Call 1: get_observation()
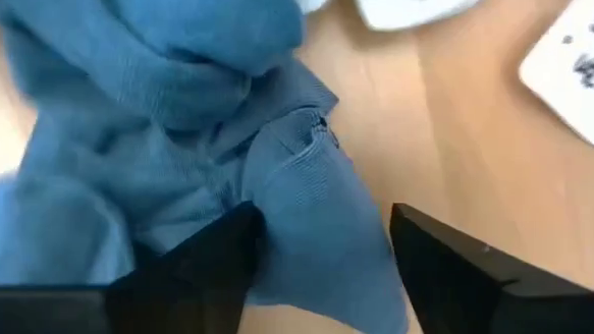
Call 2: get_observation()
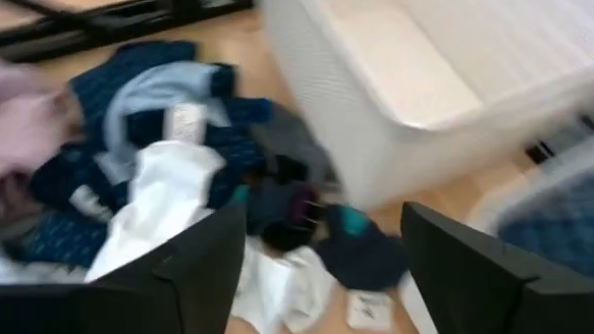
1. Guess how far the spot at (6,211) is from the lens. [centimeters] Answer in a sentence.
Measured from the camera, the spot at (6,211) is 35.2 cm away.
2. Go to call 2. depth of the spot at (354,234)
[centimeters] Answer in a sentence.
Measured from the camera, the spot at (354,234) is 38.2 cm away.
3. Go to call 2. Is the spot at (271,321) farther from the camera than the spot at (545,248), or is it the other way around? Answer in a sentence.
Seen from the camera, of the spot at (271,321) and the spot at (545,248) the further one is the spot at (271,321).
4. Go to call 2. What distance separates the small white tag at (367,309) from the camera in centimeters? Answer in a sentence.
The distance from the camera to the small white tag at (367,309) is 36.0 cm.
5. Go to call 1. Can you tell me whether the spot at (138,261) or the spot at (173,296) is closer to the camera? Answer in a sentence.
Measured from the camera, the closer of the spot at (138,261) and the spot at (173,296) is the spot at (173,296).
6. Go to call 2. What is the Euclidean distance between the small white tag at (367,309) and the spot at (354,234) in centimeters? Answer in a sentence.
Measured in 3D, the distance from the small white tag at (367,309) to the spot at (354,234) is 8.0 cm.
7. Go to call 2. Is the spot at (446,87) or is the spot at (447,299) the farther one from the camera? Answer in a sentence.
As for the spot at (446,87) and the spot at (447,299), the farther away is the spot at (446,87).
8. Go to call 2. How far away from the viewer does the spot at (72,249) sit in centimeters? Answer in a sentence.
From the lens, the spot at (72,249) is about 33.1 cm away.
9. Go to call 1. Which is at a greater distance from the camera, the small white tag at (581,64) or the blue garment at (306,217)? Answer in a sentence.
For the small white tag at (581,64) versus the blue garment at (306,217), the deeper object is the small white tag.
